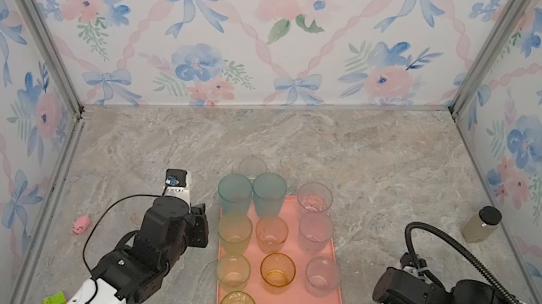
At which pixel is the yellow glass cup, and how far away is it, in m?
(278, 270), 0.894 m
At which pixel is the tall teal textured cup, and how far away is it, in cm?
(233, 191), 91.8 cm
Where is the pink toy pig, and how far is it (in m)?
(80, 226), 0.956 m
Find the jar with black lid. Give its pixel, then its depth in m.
(491, 215), 0.894 m
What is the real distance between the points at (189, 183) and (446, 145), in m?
0.82
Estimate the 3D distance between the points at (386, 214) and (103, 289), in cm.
73.1
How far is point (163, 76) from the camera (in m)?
1.20
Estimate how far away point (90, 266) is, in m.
0.56
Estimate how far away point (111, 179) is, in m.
1.07
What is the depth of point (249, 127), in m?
1.21
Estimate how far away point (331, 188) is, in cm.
106.1
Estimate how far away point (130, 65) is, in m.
1.16
